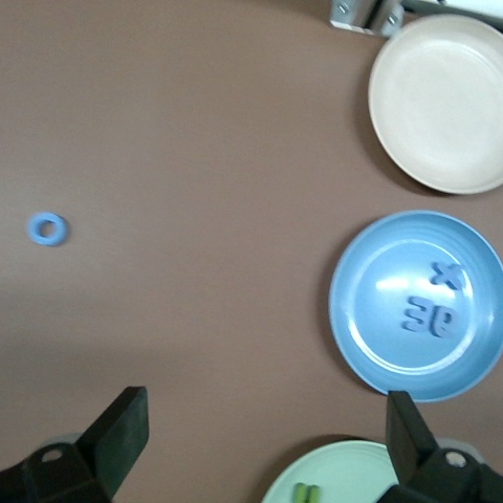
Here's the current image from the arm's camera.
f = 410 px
Does the green plate at (351, 471) lie on the left-hand or right-hand side of the gripper?
Answer:
right
How far apart are the jaw tips and the blue plate at (421, 308) (millimetres)? Leave out the unit.
Answer:
312
Up or down relative to the camera picture to get the arm pointing at the green plate at (351, 471)?
Answer:
down
Tell me the along-axis distance from the gripper's tips to the green plate at (351, 471). Answer in millimetres. Leave out the unit.
Answer:
234
